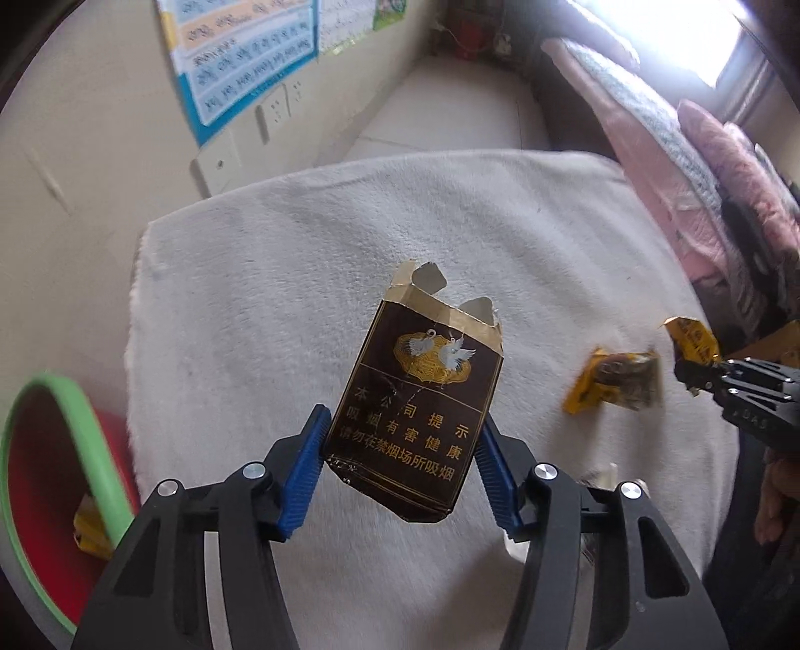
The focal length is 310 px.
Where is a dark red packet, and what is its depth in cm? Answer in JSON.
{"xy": [412, 409], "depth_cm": 10.4}
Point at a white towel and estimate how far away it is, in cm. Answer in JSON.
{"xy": [259, 287], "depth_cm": 17.8}
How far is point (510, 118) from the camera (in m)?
1.10
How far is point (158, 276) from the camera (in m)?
0.17
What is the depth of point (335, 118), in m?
0.69
